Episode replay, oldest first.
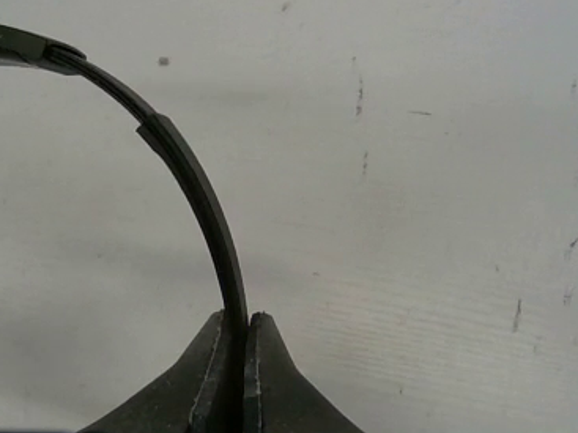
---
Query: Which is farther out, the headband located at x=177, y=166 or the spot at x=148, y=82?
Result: the spot at x=148, y=82
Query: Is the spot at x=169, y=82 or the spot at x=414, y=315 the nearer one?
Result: the spot at x=414, y=315
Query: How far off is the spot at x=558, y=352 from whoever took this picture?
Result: 0.283 m
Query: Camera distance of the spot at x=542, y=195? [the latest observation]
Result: 0.303 m
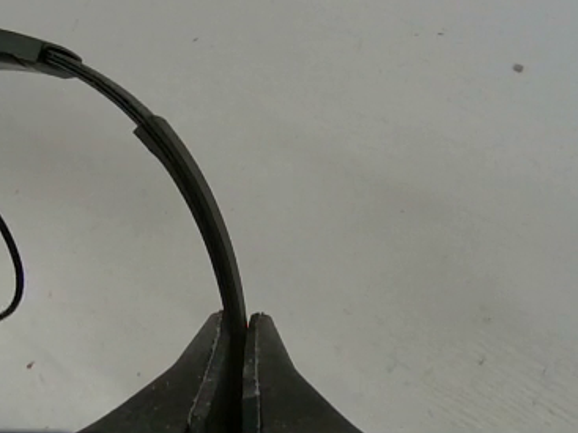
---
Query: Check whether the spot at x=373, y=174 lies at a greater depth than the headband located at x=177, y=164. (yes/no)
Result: yes
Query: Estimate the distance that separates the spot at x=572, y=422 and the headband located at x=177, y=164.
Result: 0.262 m
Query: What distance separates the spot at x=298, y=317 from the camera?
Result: 0.360 m
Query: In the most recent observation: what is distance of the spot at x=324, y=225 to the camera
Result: 0.378 m
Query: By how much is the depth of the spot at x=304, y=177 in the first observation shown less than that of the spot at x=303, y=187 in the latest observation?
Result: 0.072 m
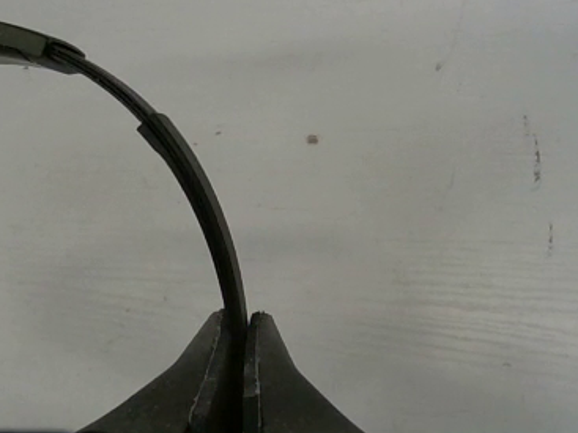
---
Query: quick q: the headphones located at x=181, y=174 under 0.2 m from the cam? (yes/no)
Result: yes
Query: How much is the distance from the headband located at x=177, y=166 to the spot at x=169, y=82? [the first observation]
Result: 0.233 m
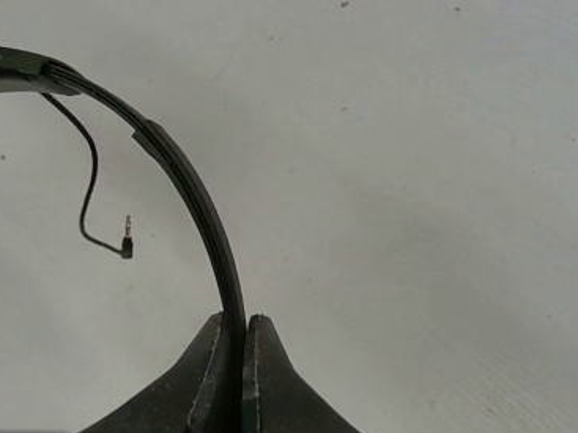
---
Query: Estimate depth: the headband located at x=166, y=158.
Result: 0.127 m
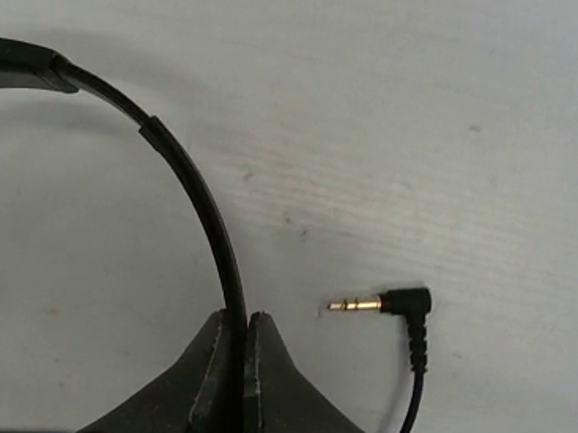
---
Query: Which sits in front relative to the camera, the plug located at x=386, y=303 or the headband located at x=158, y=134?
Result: the headband
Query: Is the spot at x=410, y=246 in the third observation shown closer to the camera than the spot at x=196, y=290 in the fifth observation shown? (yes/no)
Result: no
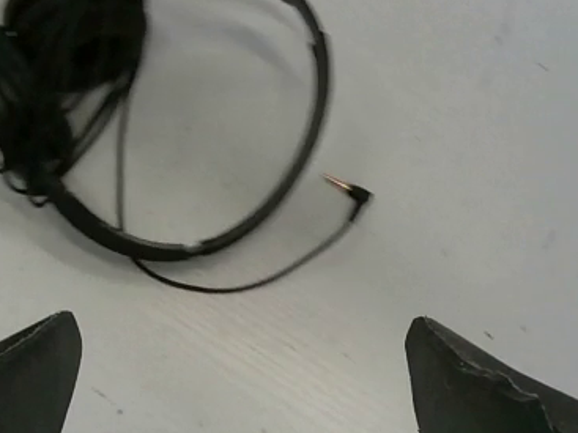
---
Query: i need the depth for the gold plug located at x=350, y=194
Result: 0.350 m
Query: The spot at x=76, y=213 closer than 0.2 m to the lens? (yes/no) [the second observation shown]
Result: no
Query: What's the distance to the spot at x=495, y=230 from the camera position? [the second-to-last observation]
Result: 0.177 m
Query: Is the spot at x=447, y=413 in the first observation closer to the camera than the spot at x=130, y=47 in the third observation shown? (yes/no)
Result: yes
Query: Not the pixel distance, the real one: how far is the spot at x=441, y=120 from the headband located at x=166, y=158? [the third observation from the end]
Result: 0.359 m
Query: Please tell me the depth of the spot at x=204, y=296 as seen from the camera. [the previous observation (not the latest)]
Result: 0.175 m
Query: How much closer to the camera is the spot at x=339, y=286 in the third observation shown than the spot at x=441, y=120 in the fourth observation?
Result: 0.143 m
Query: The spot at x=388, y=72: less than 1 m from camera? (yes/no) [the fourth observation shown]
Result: yes
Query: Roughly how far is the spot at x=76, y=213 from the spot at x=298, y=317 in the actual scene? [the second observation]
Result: 0.185 m
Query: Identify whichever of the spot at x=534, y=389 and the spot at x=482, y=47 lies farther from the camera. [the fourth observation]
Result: the spot at x=482, y=47
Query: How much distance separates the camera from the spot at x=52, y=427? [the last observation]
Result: 0.128 m
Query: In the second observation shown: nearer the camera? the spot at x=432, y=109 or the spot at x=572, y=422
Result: the spot at x=572, y=422
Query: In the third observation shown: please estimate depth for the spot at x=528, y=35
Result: 0.309 m
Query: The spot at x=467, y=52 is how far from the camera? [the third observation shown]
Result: 0.317 m
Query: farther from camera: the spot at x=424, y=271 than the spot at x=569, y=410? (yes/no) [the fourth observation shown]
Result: yes
